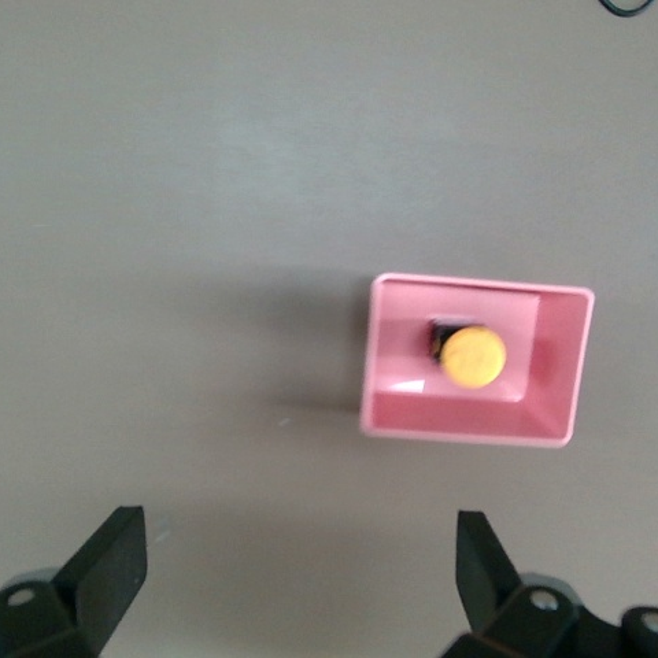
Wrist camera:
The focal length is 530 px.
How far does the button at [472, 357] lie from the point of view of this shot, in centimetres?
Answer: 34.2 cm
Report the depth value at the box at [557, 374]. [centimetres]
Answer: 38.4 cm
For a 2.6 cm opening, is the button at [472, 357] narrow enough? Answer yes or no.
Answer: no
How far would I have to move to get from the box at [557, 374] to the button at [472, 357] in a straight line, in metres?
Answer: 0.085 m
